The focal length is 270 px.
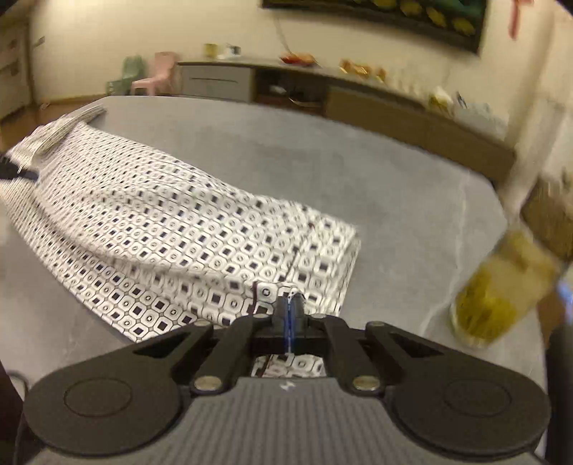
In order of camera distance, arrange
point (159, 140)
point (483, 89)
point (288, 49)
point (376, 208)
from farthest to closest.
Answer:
point (288, 49) → point (483, 89) → point (159, 140) → point (376, 208)

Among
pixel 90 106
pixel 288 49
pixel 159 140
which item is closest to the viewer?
pixel 159 140

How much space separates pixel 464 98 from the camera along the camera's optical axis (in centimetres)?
126.1

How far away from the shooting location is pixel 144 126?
0.440m

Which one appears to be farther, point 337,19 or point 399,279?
point 337,19

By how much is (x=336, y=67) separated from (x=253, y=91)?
0.582m

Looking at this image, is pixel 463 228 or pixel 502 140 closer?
pixel 463 228

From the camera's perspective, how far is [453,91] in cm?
126.8

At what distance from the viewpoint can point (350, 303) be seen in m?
0.212

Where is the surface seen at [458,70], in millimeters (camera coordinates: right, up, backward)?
(1078, 1112, -1158)

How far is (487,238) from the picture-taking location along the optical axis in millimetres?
302

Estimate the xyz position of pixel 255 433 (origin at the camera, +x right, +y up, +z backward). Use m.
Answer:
(-0.007, -0.038, -0.044)

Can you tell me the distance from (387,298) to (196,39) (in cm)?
233.3

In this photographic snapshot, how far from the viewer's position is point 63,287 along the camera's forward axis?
0.637 feet

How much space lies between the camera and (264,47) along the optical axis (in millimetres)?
1520

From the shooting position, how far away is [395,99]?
48.70 inches

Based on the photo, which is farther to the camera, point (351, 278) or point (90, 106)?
point (90, 106)

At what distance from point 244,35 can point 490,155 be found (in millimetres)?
1827

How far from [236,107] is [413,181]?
0.417m

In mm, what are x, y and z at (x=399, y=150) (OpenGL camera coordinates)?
(218, 187, -467)

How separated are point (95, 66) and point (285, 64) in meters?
2.399

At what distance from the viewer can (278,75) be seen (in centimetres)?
153.5

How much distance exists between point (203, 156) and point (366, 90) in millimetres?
1305
